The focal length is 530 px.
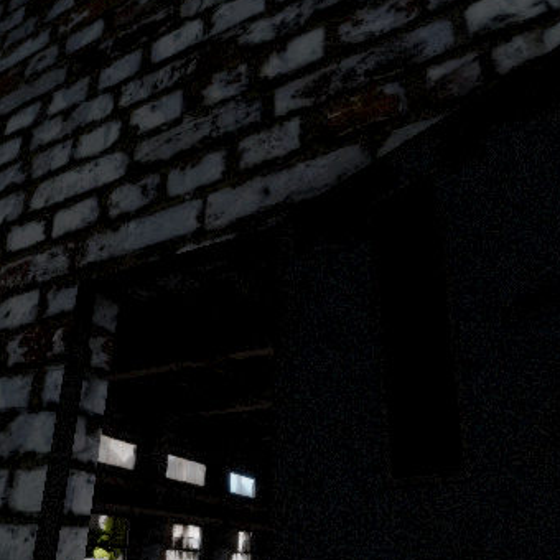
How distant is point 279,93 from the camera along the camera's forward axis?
2653mm

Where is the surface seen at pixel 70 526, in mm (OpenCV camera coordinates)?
(-979, 1144, 2270)

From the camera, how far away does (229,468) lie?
874 inches

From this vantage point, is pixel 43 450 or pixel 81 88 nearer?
pixel 43 450

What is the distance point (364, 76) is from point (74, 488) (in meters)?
2.28

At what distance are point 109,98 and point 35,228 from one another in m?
0.91

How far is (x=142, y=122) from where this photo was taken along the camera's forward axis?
10.1 feet

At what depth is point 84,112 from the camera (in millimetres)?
3416

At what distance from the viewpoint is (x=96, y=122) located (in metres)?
3.30

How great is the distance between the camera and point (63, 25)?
13.4 feet

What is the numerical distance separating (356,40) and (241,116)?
0.61 metres

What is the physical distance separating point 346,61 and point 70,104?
1.94 m

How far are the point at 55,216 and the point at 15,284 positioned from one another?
448 millimetres

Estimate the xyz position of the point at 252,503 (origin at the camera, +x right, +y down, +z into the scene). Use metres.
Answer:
(-1.35, 10.89, 24.25)

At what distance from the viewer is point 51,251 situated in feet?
9.68

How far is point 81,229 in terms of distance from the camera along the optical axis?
291 cm

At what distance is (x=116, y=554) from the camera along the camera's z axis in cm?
4519

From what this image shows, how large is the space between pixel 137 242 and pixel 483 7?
5.85ft

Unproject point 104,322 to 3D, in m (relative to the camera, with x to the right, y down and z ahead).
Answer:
(-0.96, 0.24, 2.82)
